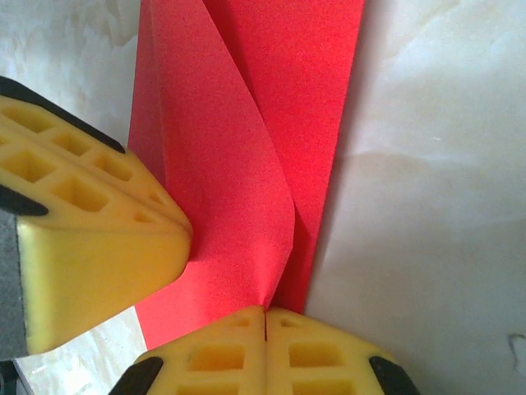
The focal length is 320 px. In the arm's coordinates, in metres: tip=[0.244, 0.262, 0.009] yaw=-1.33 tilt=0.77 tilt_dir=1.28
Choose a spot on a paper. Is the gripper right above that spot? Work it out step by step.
Paper: at (246, 123)
Where the gripper would land: (269, 320)
Gap right in the picture ≈ -0.005 m
Gap up in the picture ≈ 0.057 m
Picture right, in the arm's axes = (cos(yaw), sin(yaw)) = (cos(-1.33), sin(-1.33)) = (0.238, -0.971)
Picture up, in the arm's axes = (-sin(yaw), cos(yaw)) = (0.971, 0.238)
Move = gap right · picture right + gap up · picture up = -0.005 · (0.238, -0.971) + 0.057 · (0.971, 0.238) = (0.054, 0.018) m
Goal = tip + move = (0.244, 0.262) + (0.054, 0.018) = (0.298, 0.280) m
Distance to move = √(0.054² + 0.018²) = 0.057 m
Lined up (within 0.02 m)? 0.057 ≥ 0.02, so no
